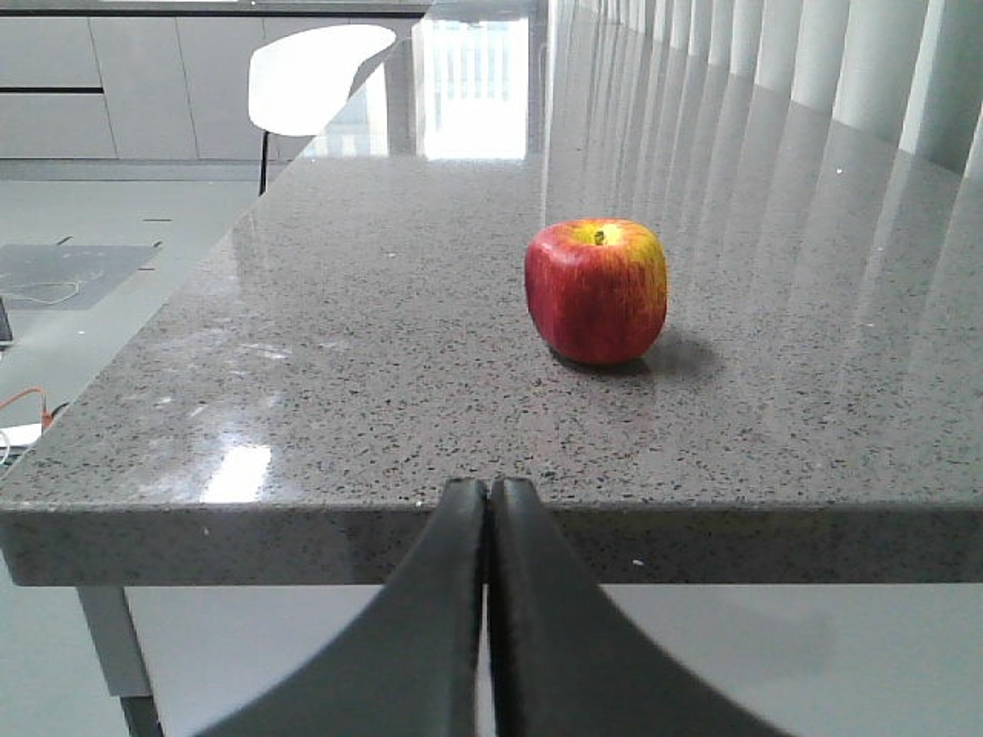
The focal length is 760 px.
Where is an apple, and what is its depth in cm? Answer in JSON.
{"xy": [598, 290], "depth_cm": 35.2}
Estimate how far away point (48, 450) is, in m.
0.312
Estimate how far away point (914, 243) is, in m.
0.562
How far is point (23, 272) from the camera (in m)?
2.791
